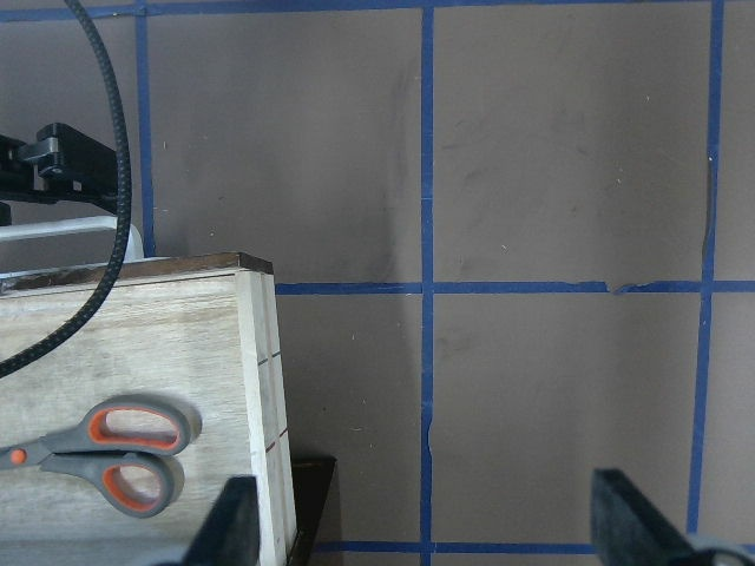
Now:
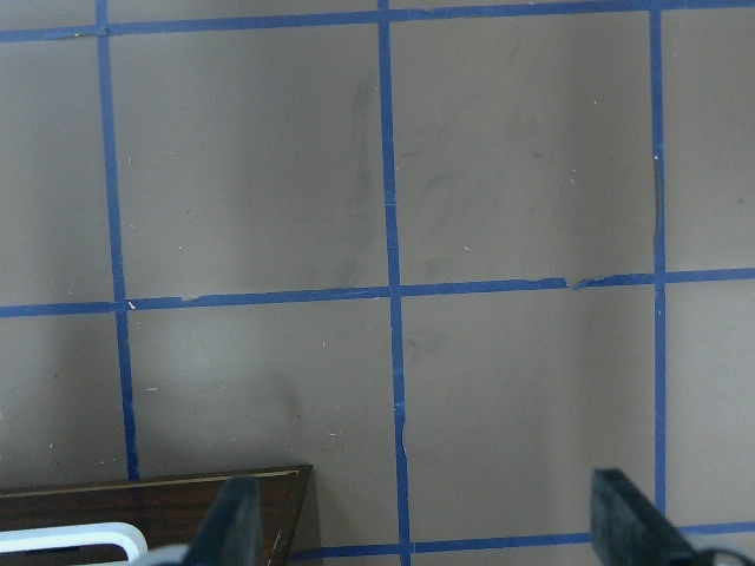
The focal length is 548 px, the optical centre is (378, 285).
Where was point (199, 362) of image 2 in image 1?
hidden
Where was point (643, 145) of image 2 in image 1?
[697, 145]
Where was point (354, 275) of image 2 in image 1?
[386, 269]
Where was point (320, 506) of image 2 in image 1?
[342, 500]
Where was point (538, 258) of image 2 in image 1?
[578, 260]
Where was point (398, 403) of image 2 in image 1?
[425, 402]
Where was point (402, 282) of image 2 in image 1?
[435, 279]
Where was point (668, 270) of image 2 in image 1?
[716, 279]
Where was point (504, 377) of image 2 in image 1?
[536, 381]
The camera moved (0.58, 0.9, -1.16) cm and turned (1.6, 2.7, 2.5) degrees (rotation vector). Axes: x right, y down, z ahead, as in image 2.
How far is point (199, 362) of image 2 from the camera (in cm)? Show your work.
Match in image 1: hidden, so can't triangulate
Estimated depth: about 49.2 cm
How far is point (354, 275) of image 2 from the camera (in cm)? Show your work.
Match in image 1: (386, 269)
Lens distortion: small
With the camera's turn undone = (386, 269) rotated by (-1.6, -2.7, -2.5) degrees = (360, 285)
Shift in y = 285 - 275 = 10 px
Pixels from centre = 285 - 285 = 0 px
Depth = (focal length * move down - pixels from centre * move ahead) / shift = (548 * 0.9 - 0 * (-1.16)) / 10 = (493.2 - 0) / 10 = 493.2 / 10 = 49.3 cm
